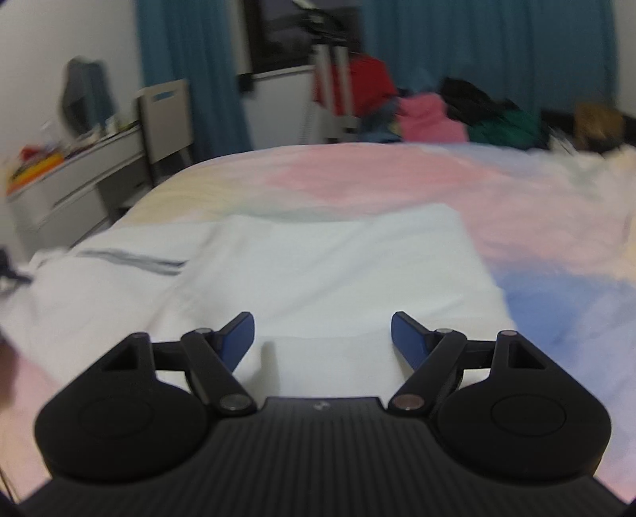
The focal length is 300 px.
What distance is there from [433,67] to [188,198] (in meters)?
1.46

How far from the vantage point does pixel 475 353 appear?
8.1 cm

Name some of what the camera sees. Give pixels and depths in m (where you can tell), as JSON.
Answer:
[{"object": "tripod", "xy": [330, 80]}, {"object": "bed cover", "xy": [398, 175], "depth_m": 0.468}]

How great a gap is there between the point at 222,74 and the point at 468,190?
1.71m

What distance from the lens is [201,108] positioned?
1658 millimetres

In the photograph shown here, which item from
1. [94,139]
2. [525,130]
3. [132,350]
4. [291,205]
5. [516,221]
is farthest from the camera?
[94,139]

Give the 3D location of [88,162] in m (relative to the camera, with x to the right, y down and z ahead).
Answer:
(-1.073, -0.407, 0.990)

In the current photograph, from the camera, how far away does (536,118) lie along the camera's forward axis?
3.084ft

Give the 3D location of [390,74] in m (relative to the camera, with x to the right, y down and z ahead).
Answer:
(0.360, -0.950, 1.360)

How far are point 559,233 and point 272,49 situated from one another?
192.9 cm

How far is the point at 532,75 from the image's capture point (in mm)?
1132

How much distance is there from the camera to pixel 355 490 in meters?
0.04

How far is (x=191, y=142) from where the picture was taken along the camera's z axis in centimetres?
142.7

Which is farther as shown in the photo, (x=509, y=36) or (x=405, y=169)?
(x=509, y=36)

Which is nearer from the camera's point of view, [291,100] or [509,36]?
[509,36]

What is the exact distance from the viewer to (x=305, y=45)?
1522 millimetres

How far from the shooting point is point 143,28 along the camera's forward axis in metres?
1.34

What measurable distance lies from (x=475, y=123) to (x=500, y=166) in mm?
836
